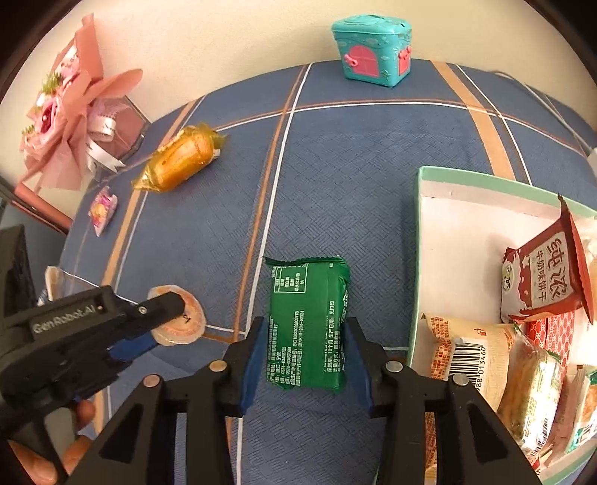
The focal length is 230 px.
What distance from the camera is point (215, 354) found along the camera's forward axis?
0.493ft

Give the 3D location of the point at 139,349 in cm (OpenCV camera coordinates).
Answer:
(-12.1, 6.4, 12.9)

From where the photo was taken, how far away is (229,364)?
0.078m

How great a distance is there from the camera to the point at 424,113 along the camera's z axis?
165 millimetres

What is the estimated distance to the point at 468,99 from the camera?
0.512ft

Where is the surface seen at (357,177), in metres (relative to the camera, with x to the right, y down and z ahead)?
(0.041, -0.064, 0.162)

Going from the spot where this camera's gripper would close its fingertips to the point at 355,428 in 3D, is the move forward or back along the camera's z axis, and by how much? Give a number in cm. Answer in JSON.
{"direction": "back", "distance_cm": 1.9}

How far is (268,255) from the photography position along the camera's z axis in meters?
0.163

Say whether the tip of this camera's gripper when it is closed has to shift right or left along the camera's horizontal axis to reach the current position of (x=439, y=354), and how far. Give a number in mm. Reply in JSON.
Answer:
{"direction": "right", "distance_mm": 67}

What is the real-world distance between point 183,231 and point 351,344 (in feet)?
0.603

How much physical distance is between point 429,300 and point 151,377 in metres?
0.146

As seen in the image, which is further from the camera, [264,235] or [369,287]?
[264,235]

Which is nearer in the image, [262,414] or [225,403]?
[225,403]

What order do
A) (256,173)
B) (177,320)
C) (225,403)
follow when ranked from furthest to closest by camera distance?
(256,173), (177,320), (225,403)

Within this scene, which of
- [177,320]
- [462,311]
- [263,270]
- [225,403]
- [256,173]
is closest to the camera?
[225,403]

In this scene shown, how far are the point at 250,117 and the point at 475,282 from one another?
279mm

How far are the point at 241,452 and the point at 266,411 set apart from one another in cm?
4.5

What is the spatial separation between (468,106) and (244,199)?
255 mm

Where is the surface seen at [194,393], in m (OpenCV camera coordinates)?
(-0.036, 0.043, 0.060)

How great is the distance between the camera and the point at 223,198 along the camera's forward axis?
195 mm

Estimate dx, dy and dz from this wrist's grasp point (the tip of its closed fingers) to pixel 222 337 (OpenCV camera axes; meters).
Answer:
(-0.059, 0.017, 0.024)

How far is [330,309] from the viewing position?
112 mm

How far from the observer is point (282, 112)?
21.5cm

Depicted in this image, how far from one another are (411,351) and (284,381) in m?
0.065

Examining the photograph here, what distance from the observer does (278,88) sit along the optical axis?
24.3cm

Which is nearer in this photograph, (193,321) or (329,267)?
(329,267)

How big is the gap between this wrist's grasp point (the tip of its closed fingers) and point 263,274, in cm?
5.1
